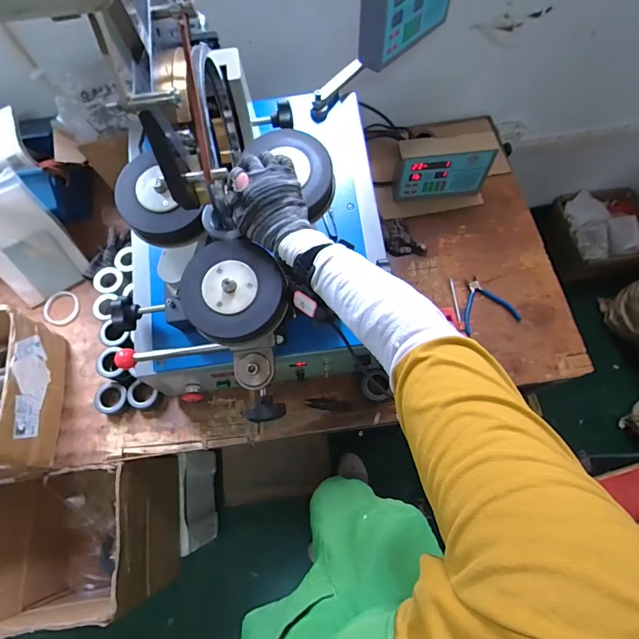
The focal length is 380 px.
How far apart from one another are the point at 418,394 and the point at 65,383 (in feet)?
2.883

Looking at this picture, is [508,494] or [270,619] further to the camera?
[270,619]

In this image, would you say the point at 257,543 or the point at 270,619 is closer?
the point at 270,619

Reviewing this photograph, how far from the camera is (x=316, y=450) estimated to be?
140.4 cm

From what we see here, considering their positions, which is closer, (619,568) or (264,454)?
(619,568)

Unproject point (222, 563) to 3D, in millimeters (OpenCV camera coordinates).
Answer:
(-328, 828, 1292)

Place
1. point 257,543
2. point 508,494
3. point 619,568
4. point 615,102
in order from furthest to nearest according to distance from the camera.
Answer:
point 257,543 → point 615,102 → point 508,494 → point 619,568

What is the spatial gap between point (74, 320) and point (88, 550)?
2.052 ft

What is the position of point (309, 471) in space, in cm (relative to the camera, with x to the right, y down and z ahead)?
(-3.8, 55.5, 139.2)

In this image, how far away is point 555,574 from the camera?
153 mm

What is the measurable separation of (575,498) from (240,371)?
462 mm

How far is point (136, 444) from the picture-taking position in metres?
0.825

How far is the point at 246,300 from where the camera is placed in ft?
1.582

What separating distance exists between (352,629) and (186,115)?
20.85 inches

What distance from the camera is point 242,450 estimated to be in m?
1.382

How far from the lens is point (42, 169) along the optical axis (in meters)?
0.857

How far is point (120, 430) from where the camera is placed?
2.750 feet

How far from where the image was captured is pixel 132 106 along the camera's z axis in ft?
0.947

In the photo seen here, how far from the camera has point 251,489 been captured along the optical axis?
1.358 metres

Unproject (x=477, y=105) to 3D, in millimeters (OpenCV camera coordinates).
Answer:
(440, -597, 1062)

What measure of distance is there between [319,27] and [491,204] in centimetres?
58.6

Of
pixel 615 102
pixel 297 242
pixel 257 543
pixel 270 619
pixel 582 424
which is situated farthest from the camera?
pixel 582 424

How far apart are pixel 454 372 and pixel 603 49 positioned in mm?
1132
